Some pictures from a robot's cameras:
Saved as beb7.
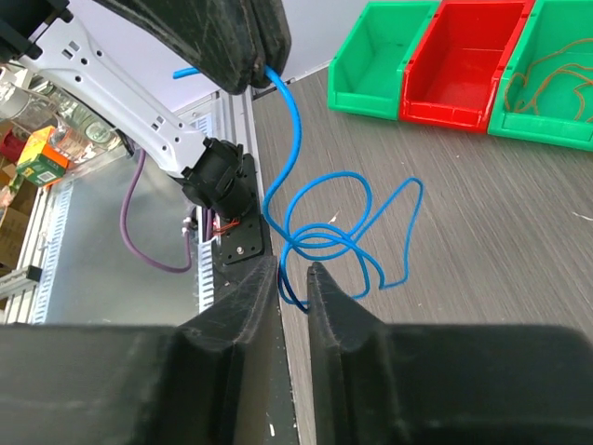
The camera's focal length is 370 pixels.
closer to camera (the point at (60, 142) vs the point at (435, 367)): the point at (435, 367)
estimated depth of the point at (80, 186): 32.2 in
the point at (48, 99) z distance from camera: 29.4 in
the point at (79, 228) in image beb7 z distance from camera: 29.5 in
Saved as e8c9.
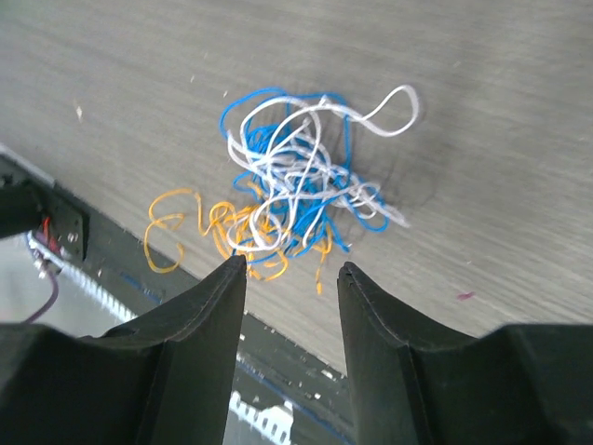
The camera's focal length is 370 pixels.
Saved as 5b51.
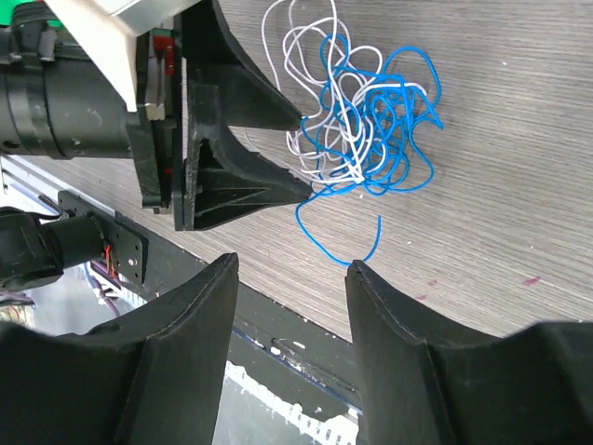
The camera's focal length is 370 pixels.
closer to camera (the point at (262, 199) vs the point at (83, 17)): the point at (83, 17)
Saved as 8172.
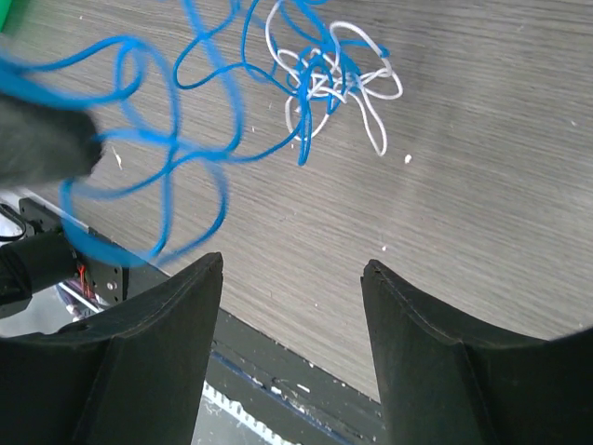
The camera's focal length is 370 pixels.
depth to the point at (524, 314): 8.4 in
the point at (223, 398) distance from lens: 15.2 in
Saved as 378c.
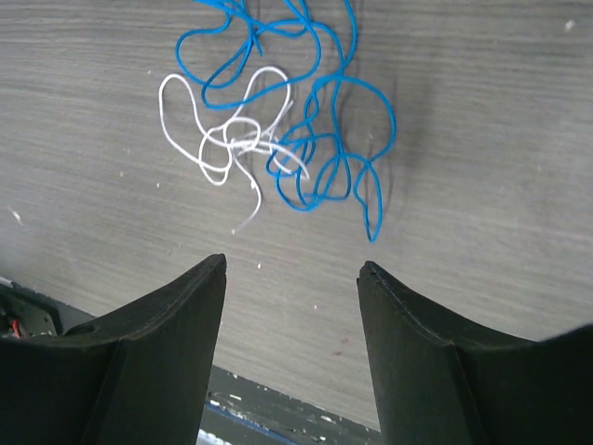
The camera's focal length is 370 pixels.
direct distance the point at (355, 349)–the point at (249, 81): 7.6 in
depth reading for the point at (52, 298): 15.8 in
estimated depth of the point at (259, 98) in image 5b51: 8.9 in
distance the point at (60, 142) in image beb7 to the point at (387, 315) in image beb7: 31.3 in
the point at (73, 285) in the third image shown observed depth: 23.3 in
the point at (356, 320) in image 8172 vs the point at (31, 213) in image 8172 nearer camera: the point at (356, 320) in image 8172
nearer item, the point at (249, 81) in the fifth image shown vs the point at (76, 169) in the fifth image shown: the point at (249, 81) in the fifth image shown
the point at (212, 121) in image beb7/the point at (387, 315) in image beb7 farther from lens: the point at (212, 121) in image beb7
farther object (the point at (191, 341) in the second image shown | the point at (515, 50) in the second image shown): the point at (515, 50) in the second image shown
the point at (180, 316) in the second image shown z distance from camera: 3.3 in
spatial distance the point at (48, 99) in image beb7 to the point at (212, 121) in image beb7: 13.7 in
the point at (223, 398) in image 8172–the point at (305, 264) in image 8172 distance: 8.0 in
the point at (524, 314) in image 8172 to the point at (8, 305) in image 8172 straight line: 17.5 in
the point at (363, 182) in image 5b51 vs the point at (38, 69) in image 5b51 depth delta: 4.1 in
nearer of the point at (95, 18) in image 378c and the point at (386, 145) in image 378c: the point at (386, 145) in image 378c
